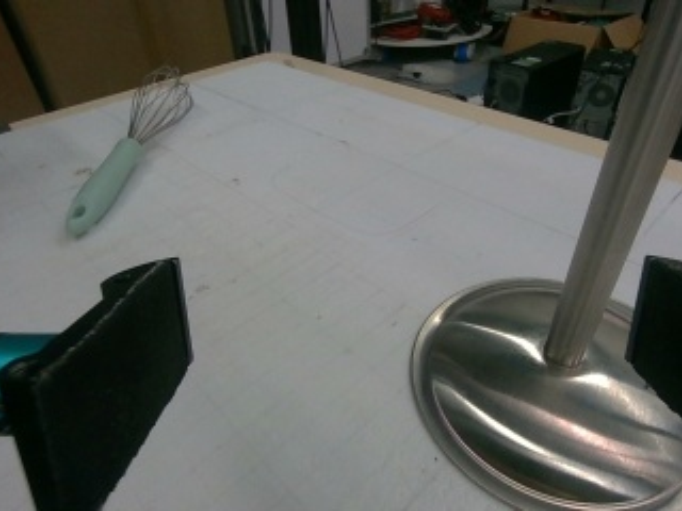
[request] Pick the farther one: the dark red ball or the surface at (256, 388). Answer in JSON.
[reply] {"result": null}
[request] Find the whisk and give the pixel. Answer in JSON.
[reply] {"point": [122, 160]}
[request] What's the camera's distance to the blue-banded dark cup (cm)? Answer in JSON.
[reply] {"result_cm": null}
